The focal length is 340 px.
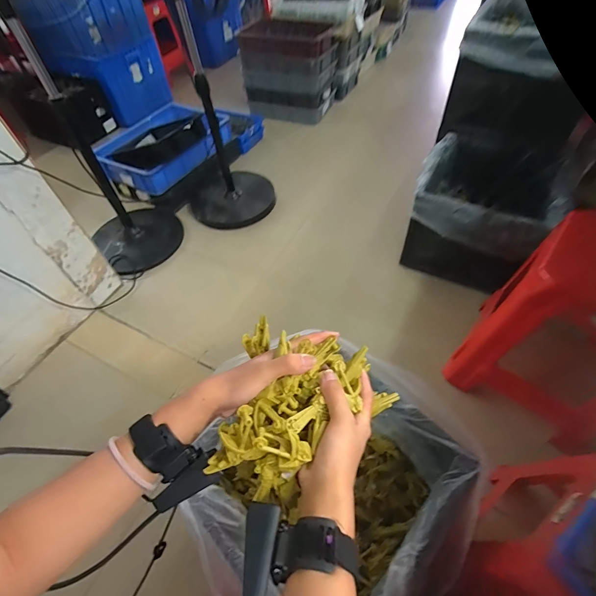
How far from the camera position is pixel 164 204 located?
164.7 cm

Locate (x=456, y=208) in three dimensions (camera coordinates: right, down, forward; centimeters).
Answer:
(49.8, -28.2, 106.7)

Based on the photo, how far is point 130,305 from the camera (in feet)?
4.398

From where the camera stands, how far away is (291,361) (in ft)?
1.115

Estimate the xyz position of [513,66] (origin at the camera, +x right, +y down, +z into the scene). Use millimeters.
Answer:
(683, -732, 1076)

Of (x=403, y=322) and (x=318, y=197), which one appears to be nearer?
(x=403, y=322)

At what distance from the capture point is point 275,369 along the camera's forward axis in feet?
1.115

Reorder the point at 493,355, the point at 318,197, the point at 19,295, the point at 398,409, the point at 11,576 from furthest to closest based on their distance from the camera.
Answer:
the point at 318,197 → the point at 19,295 → the point at 493,355 → the point at 398,409 → the point at 11,576

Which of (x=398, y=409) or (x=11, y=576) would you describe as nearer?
(x=11, y=576)

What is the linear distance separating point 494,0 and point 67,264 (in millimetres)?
1822

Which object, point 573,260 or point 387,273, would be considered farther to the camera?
point 387,273

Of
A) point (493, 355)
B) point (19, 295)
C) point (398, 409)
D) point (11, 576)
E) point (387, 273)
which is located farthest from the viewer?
point (387, 273)

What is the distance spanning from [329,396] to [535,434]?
0.922 meters

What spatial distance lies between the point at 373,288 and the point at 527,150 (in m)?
0.771

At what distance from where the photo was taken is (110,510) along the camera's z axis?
0.307m

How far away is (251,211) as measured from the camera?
5.241 ft

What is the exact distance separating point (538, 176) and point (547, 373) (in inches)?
30.92

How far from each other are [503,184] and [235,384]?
1.450 metres

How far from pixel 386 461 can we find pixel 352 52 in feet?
7.652

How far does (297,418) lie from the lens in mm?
340

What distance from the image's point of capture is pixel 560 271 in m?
0.686

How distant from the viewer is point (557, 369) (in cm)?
93.2

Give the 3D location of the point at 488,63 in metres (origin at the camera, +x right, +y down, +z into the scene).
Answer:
(0.623, -0.764, 1.109)
